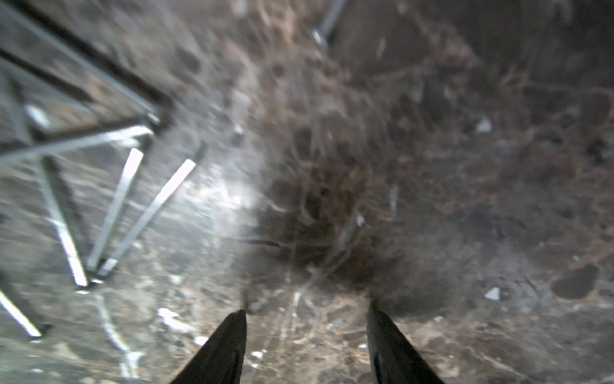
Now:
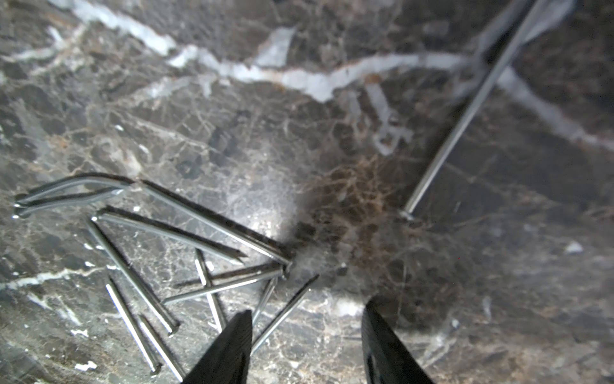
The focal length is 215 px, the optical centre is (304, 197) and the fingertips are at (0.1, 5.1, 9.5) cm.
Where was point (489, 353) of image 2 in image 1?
[387, 258]
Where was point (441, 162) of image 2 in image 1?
out of view
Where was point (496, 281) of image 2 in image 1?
[407, 166]
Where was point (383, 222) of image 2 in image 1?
[292, 63]
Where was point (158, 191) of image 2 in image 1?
out of view
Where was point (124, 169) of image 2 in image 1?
out of view
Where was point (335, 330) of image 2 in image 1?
[227, 229]
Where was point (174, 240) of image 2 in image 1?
out of view
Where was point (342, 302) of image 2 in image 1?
[236, 189]
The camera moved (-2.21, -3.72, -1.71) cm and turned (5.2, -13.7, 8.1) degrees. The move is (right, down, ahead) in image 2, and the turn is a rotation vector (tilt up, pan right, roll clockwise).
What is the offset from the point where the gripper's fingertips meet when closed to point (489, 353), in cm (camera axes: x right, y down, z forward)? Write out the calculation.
In image 1: (387, 258)
Lens distortion: small, but non-square pixels can throw off triangulation
Estimated depth ≈ 8.9 cm
Right of the camera ≈ 7.7 cm
Down from the camera ≈ 6.0 cm
From the fingertips = (right, down, depth) - fingertips = (7.7, 6.0, 8.9) - (0.1, 5.1, 9.5) = (7.6, 0.9, -0.6) cm
Between the fingers? no
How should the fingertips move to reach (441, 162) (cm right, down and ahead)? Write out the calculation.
In image 1: out of view, so can't triangulate
Estimated depth ≈ 6.7 cm
Right of the camera = (x - centre x) · depth / focal length = (441 - 304) · 6.7 / 215 = 4.3 cm
Down from the camera = (y - centre y) · depth / focal length = (162 - 197) · 6.7 / 215 = -1.1 cm
From the fingertips = (right, down, depth) - fingertips = (4.3, -1.1, 6.7) - (0.1, 5.1, 9.5) = (4.2, -6.2, -2.8) cm
Between the fingers? no
